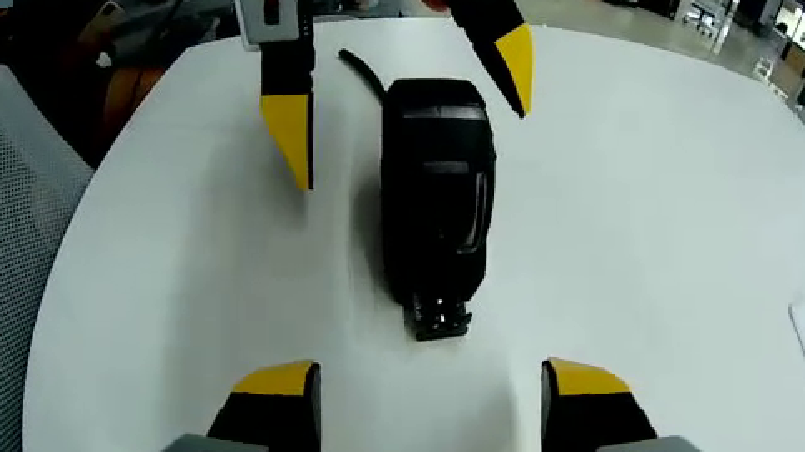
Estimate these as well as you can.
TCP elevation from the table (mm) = 25
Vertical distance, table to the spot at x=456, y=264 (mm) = 38
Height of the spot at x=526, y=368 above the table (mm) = 0
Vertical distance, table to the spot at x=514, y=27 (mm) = 105
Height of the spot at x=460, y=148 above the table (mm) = 78
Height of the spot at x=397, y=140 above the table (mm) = 76
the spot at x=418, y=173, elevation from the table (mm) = 72
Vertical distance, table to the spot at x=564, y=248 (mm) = 0
